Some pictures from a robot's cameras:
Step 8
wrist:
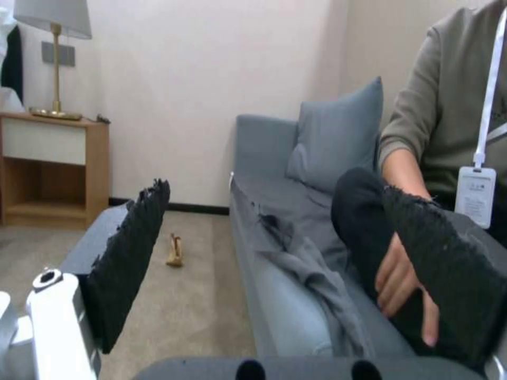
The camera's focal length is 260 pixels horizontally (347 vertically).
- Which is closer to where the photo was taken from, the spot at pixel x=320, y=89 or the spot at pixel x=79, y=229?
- The spot at pixel x=79, y=229
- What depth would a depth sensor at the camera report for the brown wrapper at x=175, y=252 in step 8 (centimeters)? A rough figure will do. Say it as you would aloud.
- One hundred twenty-seven centimetres
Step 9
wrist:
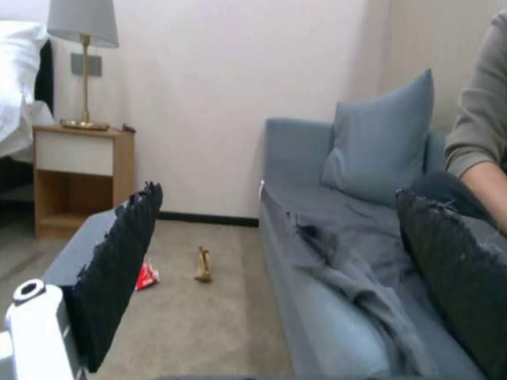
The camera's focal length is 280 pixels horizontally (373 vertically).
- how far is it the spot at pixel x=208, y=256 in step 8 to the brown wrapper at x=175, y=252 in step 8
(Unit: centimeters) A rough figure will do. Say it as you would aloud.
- Eighteen centimetres
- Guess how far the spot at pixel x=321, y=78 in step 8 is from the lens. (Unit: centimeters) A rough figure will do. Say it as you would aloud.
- One hundred ninety-five centimetres
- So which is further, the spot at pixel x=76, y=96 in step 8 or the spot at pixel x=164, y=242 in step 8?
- The spot at pixel x=76, y=96 in step 8
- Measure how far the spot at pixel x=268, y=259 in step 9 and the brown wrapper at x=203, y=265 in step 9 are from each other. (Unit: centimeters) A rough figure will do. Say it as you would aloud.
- Thirty-one centimetres
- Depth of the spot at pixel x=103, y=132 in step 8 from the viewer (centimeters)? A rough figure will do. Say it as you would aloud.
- One hundred fifty-six centimetres
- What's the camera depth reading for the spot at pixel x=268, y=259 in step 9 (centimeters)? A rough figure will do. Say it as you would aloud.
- One hundred thirty-eight centimetres
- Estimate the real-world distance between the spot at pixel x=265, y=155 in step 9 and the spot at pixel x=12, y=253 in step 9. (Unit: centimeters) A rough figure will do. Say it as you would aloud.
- One hundred thirty-five centimetres
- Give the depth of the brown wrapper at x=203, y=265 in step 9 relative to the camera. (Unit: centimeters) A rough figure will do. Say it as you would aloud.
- One hundred thirty-two centimetres
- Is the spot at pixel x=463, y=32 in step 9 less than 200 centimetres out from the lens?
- Yep
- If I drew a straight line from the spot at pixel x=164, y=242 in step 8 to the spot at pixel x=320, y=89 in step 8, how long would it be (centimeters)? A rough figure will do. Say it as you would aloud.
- One hundred thirty-nine centimetres
